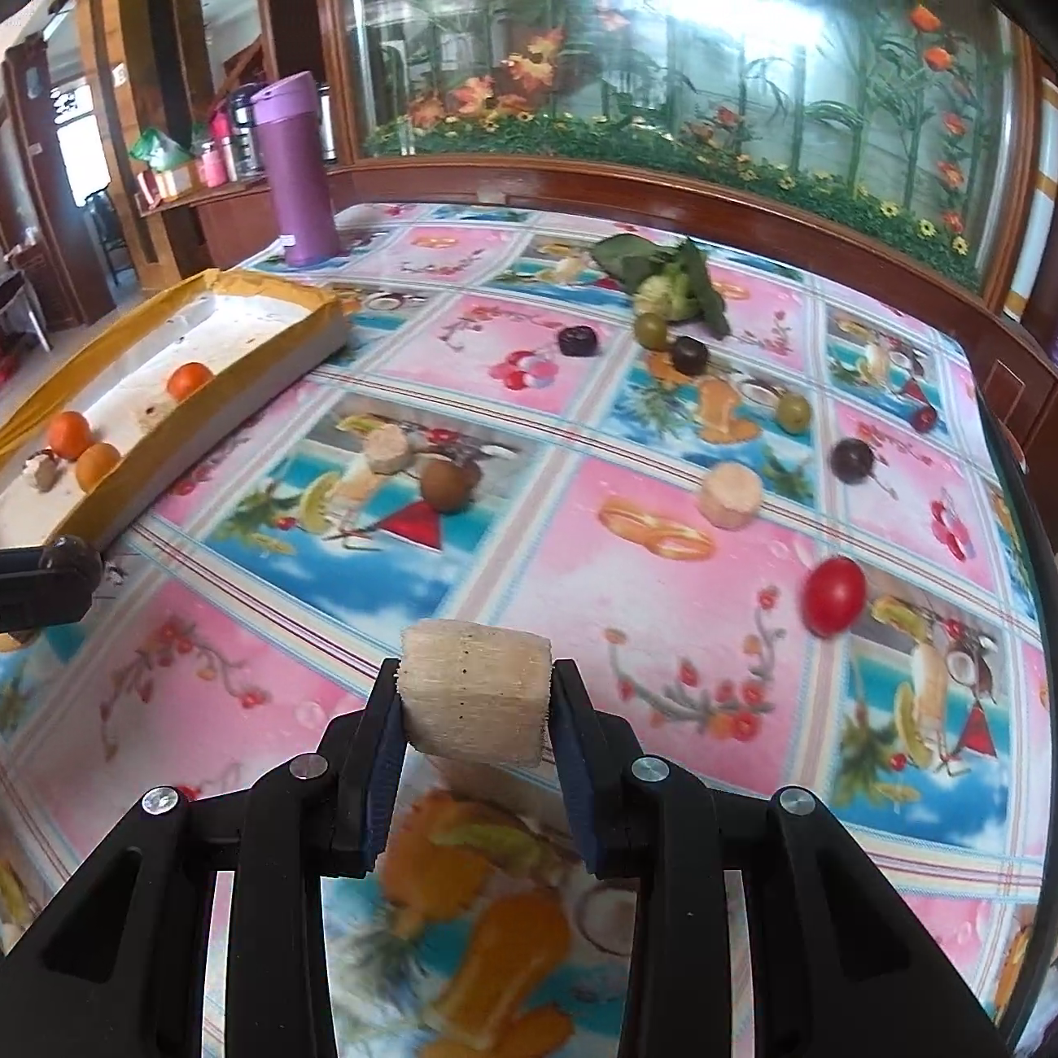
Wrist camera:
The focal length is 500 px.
> To slide the red tomato at [832, 601] toward the centre of the photo, which side of it should you push on, right or left?
right
> Tapping the pale wooden block at [474, 684] on its left side as the camera sees it: will that move the pale wooden block at [474, 684] away from the tall purple flask at [294, 155]?
yes
> A robot ignoring depth compares the image sizes of the red tomato at [832, 601] and the tall purple flask at [294, 155]. Would it underestimate or overestimate the true size of the tall purple flask at [294, 155] relative to the red tomato at [832, 601]?
underestimate
> If a cover slid in from the right edge of the image, would the red tomato at [832, 601] be hidden before or after the pale wooden block at [474, 684]?
before
> If the camera may only move in a straight line, which of the red tomato at [832, 601] or the pale wooden block at [474, 684] is the shorter trip to bump?
the pale wooden block
